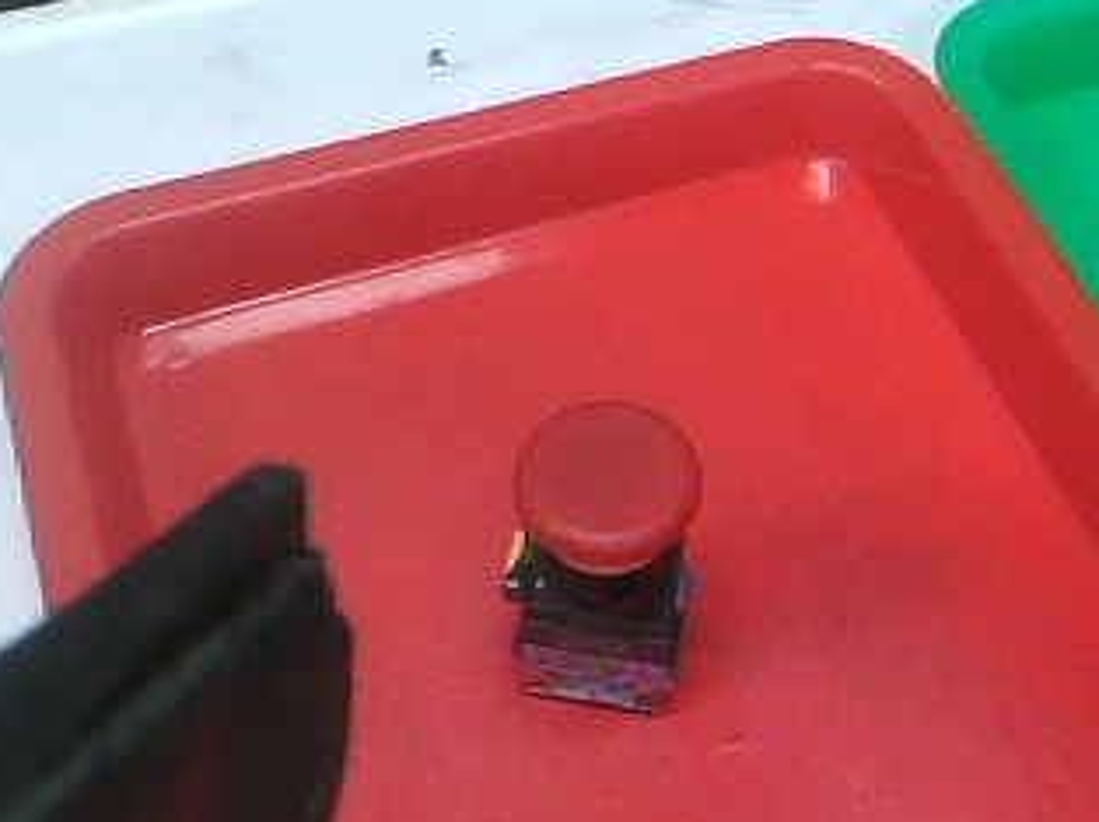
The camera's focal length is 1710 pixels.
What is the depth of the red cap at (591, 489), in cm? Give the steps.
Physical size ≈ 3.7 cm
Edge pixels: (516, 489), (698, 489)
Size in the image = 698 − 516 = 182 px
Depth = focal length × physical size ÷ size in the image = 1710 × 3.7 ÷ 182 = 34.8 cm
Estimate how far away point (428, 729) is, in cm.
38.8
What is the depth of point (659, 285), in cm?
48.3
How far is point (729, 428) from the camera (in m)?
0.451
